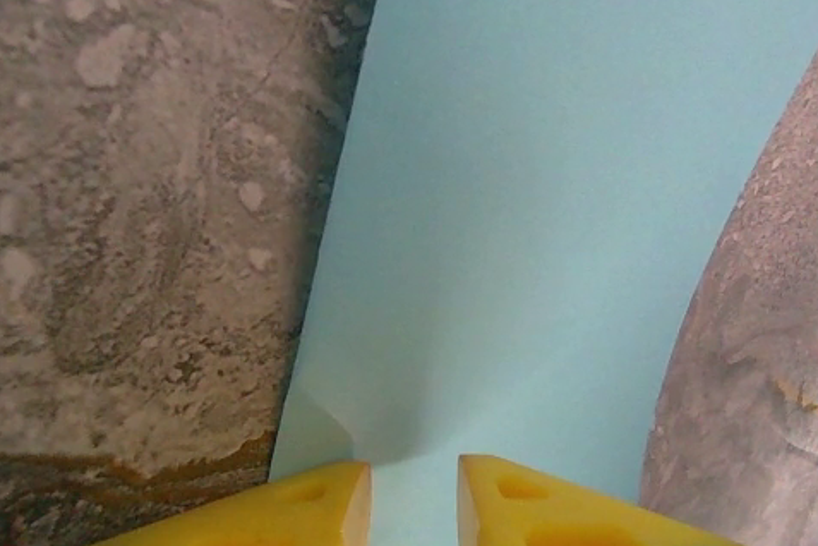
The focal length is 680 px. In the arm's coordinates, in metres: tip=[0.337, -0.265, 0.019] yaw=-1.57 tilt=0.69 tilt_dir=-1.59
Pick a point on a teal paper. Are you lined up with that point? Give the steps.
Teal paper: pixel (606, 7)
Spot straight below the gripper: (387, 476)
Offset right in the image ≈ 0.037 m
Offset up in the image ≈ 0.061 m
Image right, in the arm's axes = (cos(yaw), sin(yaw)) = (cos(-1.57), sin(-1.57)) = (0.001, -1.000)
Image up, in the arm's axes = (-sin(yaw), cos(yaw)) = (1.000, 0.001)
Move = offset right × image right + offset up × image up = 0.037 × (0.001, -1.000) + 0.061 × (1.000, 0.001) = (0.061, -0.037) m
Target = tip + move = (0.337, -0.265) + (0.061, -0.037) = (0.398, -0.302) m
Distance to move = √(0.061² + (-0.037)²) = 0.071 m
Lined up (within 0.02 m)? 0.071 ≥ 0.02, so no
